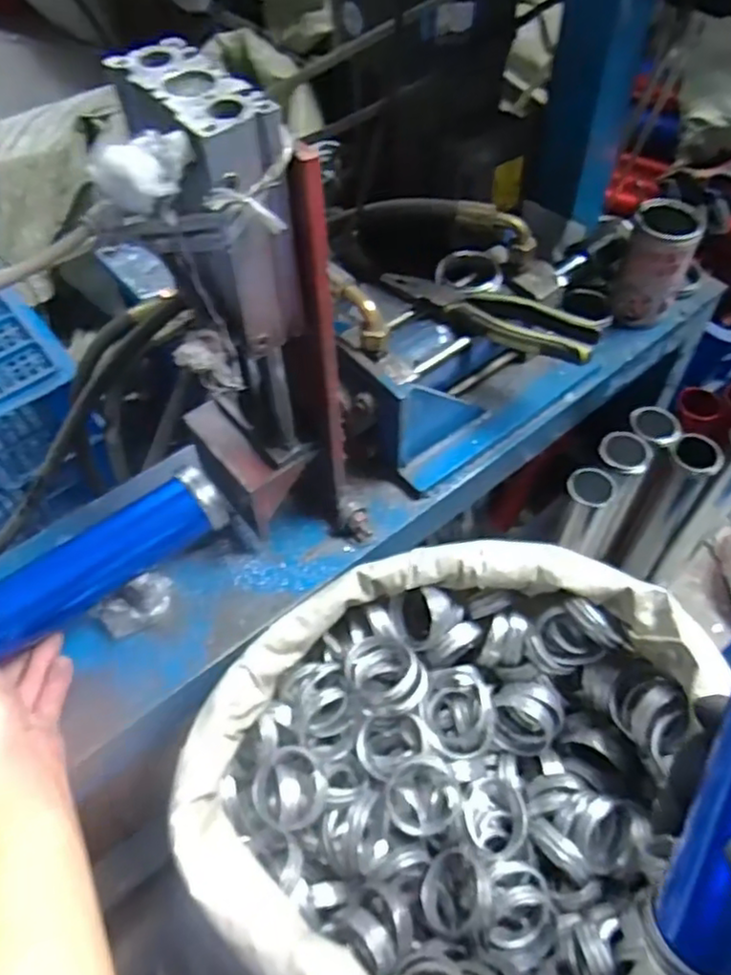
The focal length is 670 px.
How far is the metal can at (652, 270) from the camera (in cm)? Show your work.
Edges: (675, 201), (637, 328)
True size across the line of sight ≈ 13.9 cm
Size in pixels = √((675 − 637)² + (328 − 201)²) = 133 px
Depth = focal length × true size / size in pixels = 670 × 13.9 / 133 = 70.0 cm
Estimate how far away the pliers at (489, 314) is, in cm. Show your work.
Edges: (380, 278), (594, 348)
True size across the line of sight ≈ 19.8 cm
Size in pixels = √((594 − 380)² + (348 − 278)²) = 225 px
Depth = focal length × true size / size in pixels = 670 × 19.8 / 225 = 59.0 cm
